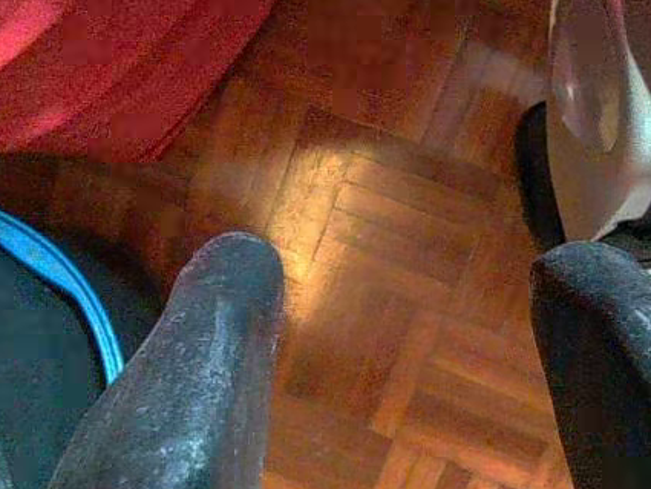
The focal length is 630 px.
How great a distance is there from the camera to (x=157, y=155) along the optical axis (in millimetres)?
538

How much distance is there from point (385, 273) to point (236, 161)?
165 millimetres

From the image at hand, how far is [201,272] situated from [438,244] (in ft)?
1.53

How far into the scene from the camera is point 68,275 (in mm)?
396

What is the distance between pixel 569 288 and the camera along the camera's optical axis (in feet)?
0.28

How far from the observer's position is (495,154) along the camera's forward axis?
516 mm

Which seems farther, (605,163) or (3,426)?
(3,426)

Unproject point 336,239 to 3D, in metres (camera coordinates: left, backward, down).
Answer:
(-0.010, -0.553, -0.004)

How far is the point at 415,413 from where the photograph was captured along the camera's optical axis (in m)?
0.56

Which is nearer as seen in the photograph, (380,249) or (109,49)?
(109,49)

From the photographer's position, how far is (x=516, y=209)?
0.52 metres

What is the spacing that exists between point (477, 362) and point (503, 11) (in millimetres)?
299

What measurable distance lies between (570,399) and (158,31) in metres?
0.37

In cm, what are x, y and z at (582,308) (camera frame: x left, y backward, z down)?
(-3.4, -8.0, 0.8)

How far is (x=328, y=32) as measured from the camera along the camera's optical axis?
1.714 feet

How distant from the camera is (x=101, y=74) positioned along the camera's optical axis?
378 millimetres

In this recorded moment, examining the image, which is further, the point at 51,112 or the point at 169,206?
the point at 169,206

